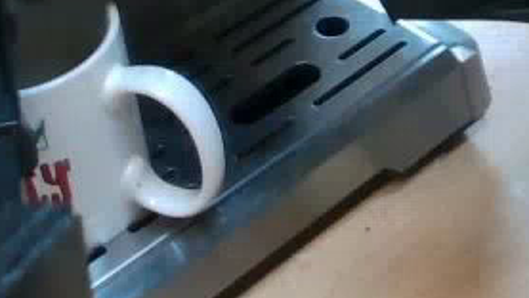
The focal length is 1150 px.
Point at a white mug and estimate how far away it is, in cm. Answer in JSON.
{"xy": [79, 86], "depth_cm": 44.8}
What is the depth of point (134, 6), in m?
0.579
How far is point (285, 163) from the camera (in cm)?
53.7
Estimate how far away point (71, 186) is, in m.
0.470
